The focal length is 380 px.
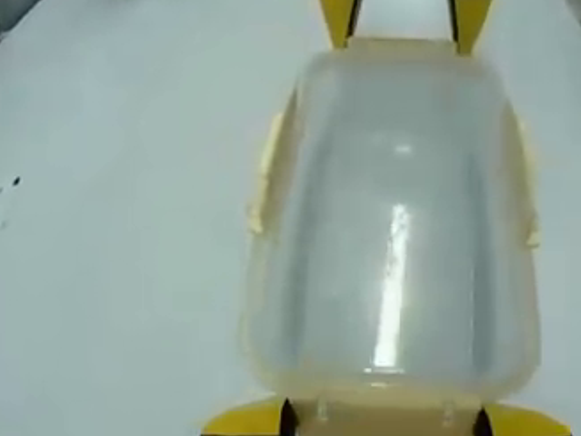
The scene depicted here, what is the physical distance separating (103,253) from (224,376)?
13.1cm

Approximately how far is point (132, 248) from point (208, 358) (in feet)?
0.323

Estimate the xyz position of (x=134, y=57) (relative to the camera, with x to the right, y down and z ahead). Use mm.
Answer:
(-191, -180, 383)

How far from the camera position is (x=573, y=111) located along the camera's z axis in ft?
0.761

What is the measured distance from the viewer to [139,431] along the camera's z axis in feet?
0.613

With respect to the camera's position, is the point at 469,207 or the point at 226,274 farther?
the point at 226,274

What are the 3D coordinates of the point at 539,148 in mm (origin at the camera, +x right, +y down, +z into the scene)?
(173, -52, 222)

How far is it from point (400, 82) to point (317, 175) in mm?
84

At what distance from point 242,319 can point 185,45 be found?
30.1 cm

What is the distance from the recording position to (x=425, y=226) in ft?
0.646

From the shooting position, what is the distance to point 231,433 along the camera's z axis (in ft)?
0.286

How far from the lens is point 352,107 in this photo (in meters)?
0.242

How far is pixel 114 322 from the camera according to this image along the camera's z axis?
22.4cm

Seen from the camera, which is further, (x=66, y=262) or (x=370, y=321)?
(x=66, y=262)

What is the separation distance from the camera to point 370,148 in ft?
0.747

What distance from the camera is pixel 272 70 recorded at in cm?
31.0

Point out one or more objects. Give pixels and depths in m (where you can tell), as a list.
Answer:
- smooth white bench (70, 244): 0.266 m
- clear plastic container (393, 235)

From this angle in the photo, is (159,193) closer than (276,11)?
Yes
